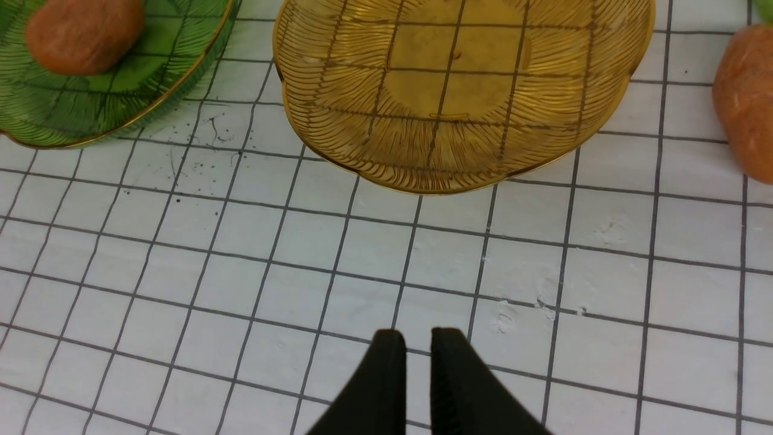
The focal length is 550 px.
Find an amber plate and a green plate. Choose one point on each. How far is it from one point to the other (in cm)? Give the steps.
Amber plate: at (447, 91), depth: about 39.4 cm
Green plate: at (63, 112), depth: about 46.5 cm
Difference across the image: about 31.9 cm
Depth difference = 46.5 - 39.4 = 7.1 cm
Total distance = sqrt(difference across the image^2 + depth difference^2) = sqrt(31.9^2 + 7.1^2) = 32.7 cm
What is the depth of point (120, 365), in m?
0.38
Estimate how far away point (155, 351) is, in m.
0.38
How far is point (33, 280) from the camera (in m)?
0.42
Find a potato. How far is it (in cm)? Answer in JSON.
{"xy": [84, 32], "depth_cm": 42.9}
